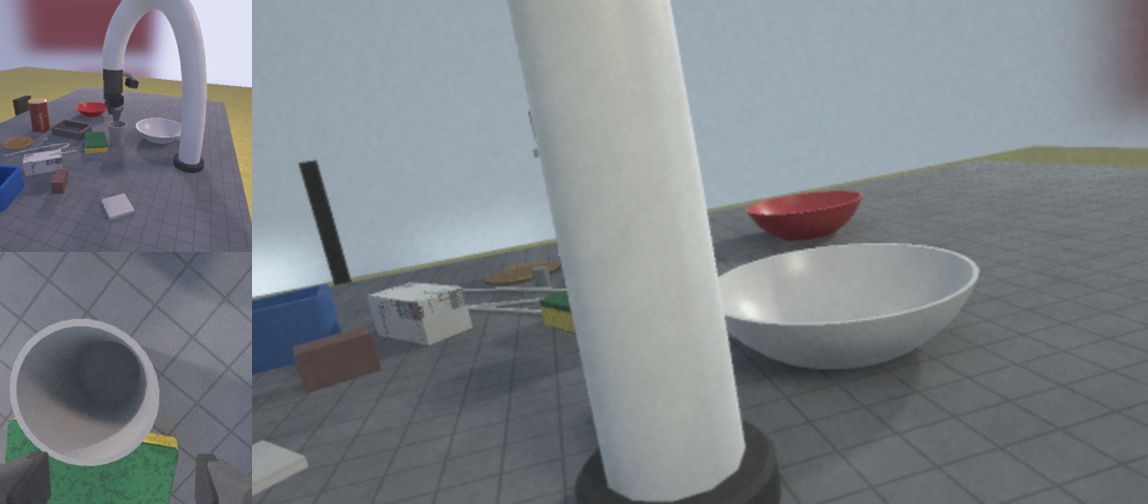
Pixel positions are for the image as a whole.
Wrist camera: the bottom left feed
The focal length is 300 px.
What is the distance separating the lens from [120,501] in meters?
0.200

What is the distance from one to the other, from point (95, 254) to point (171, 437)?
132 mm

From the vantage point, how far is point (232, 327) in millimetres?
198

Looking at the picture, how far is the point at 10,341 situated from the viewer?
21.5 centimetres

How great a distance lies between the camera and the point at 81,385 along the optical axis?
0.208 m

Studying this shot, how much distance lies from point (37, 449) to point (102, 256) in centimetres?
13.1

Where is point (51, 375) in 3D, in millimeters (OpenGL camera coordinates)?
(-40, 1, -170)

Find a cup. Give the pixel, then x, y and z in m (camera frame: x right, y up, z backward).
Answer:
(84, 392), at (-0.027, -0.010, -0.206)

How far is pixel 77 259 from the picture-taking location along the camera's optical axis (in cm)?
20.1

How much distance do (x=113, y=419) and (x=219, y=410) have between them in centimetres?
7.8

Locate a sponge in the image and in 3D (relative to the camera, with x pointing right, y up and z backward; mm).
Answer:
[108,485], at (-12, -70, -199)

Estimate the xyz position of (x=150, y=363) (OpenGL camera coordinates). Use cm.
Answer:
(1.1, 0.6, -13.1)

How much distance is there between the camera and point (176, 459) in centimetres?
19.1

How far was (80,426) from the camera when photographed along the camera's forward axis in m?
0.171

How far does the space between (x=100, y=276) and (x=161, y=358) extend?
0.066 m

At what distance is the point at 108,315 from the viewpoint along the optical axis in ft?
0.673
